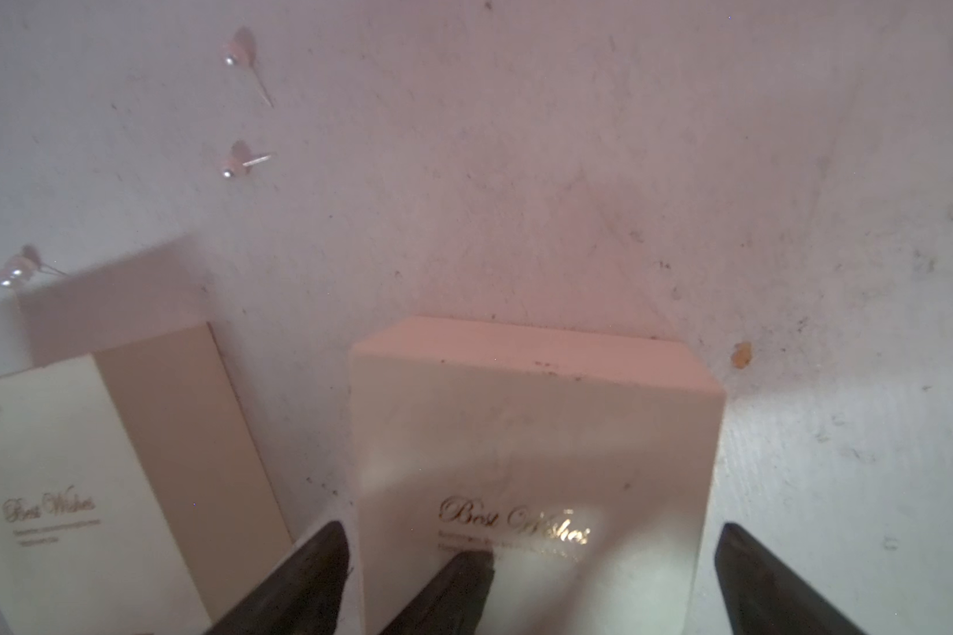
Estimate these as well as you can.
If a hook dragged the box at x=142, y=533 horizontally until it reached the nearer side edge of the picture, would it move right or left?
left
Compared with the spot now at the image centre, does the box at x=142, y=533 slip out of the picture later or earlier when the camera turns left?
later
